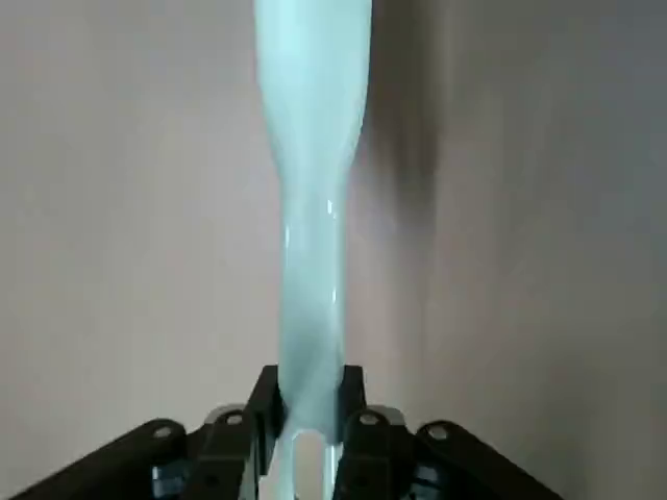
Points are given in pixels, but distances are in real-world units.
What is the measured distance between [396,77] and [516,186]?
0.102m

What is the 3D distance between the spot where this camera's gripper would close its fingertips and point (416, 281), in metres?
0.157

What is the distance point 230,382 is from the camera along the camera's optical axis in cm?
36.4

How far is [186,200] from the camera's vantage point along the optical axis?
0.947 feet

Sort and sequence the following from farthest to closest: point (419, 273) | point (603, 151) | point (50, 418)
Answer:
point (50, 418) > point (419, 273) > point (603, 151)

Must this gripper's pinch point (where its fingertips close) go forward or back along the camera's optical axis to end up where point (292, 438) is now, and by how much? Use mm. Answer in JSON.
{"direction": "back", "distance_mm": 20}

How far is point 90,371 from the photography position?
15.00 inches

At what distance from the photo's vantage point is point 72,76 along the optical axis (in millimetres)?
259

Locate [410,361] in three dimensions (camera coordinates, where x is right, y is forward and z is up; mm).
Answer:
(61, 328, -86)

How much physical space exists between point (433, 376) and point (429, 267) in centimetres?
10.2

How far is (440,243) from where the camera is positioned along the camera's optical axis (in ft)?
0.915

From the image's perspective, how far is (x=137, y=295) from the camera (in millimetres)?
333

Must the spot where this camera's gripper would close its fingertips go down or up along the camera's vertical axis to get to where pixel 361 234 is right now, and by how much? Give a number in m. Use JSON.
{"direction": "up", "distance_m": 0.065}

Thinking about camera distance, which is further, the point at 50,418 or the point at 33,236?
the point at 50,418

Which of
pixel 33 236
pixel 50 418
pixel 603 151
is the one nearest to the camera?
pixel 603 151

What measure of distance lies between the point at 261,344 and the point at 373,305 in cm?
10.3

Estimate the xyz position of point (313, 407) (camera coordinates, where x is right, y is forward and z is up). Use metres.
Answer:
(-0.007, 0.133, -0.050)

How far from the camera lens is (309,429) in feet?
0.441

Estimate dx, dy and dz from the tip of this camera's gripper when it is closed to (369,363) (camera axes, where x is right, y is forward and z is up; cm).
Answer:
(3.6, 17.7, -3.8)

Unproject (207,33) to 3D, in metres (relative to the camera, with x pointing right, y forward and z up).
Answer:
(-0.075, 0.238, 0.132)

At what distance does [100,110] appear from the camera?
0.267 metres

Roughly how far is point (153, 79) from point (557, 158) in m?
0.255

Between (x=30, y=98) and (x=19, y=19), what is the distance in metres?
0.046

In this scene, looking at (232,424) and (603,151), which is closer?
(232,424)

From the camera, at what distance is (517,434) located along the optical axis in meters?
0.349

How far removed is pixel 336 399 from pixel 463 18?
0.208m
